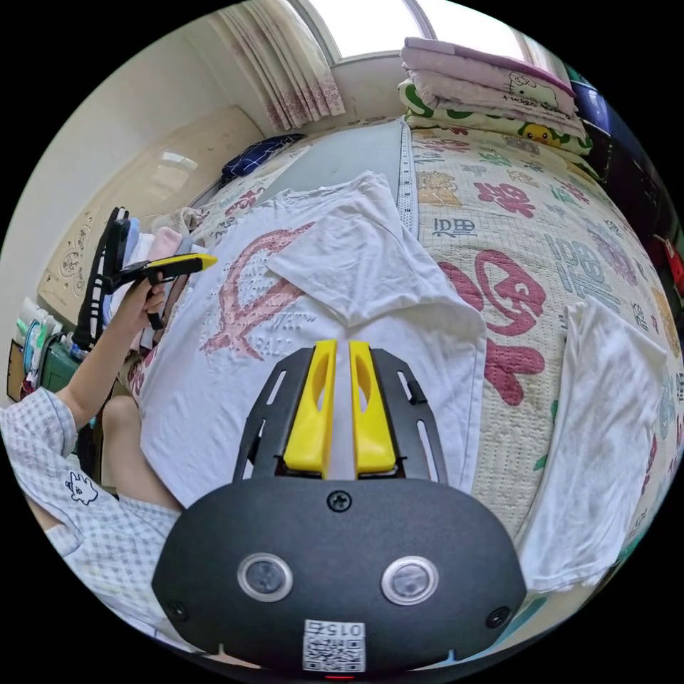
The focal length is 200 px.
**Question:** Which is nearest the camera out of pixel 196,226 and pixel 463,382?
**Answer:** pixel 463,382

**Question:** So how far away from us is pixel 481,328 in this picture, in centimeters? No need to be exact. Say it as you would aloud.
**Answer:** twenty-three centimetres

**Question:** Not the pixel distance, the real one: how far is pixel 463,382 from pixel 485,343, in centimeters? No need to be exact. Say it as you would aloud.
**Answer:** six centimetres

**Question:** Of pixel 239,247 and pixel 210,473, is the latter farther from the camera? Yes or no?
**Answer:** no

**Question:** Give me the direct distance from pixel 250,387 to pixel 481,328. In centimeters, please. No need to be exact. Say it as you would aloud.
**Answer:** thirty-four centimetres

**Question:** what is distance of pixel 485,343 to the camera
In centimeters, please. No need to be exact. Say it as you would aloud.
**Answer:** twenty-three centimetres

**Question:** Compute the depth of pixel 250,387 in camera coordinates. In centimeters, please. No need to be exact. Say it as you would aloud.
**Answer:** twenty-nine centimetres

